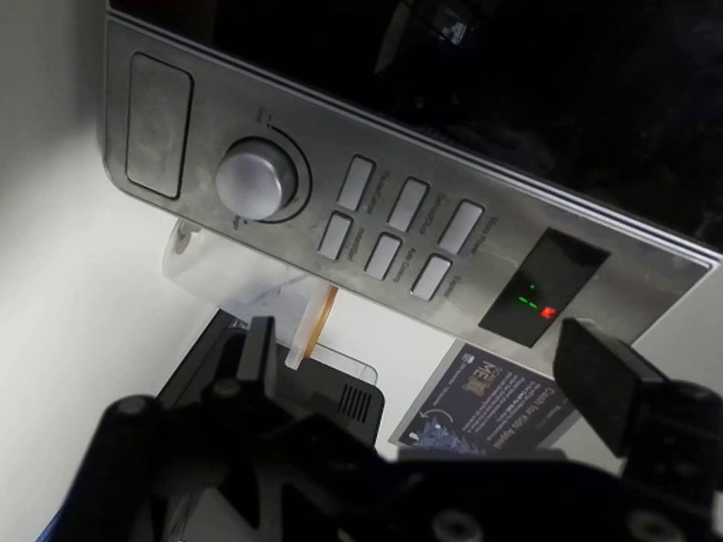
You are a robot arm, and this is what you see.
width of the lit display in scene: 2.4 centimetres.
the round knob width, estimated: 3.0 centimetres.
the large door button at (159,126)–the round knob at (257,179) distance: 5.0 centimetres.
